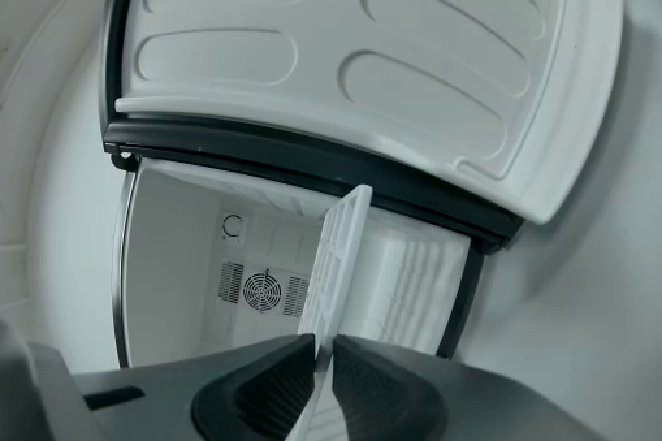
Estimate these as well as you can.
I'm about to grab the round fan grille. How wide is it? Roughly 3.2 inches.
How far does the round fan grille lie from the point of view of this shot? Roughly 16.1 inches.
